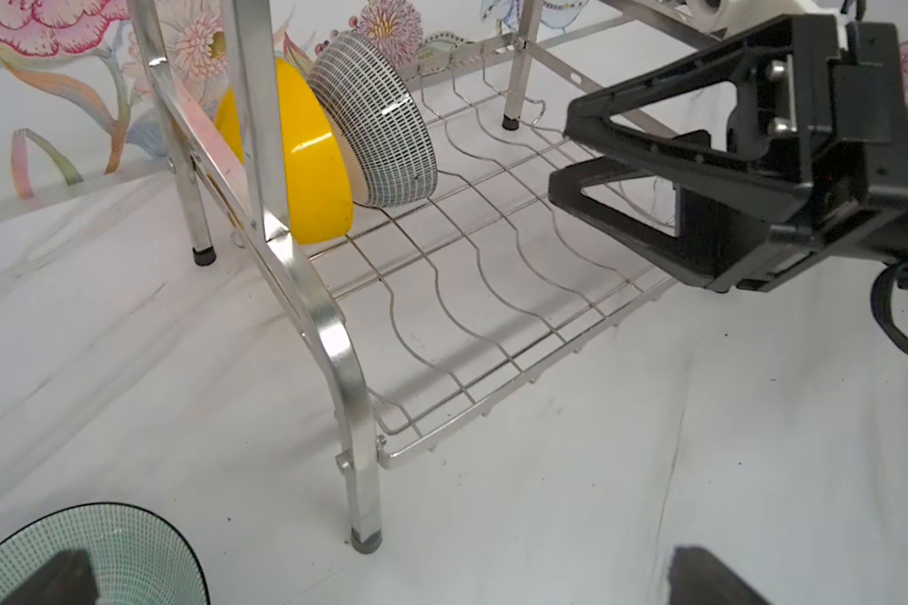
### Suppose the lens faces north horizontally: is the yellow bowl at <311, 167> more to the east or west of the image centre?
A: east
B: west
B

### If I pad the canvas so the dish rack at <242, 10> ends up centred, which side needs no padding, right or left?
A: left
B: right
B

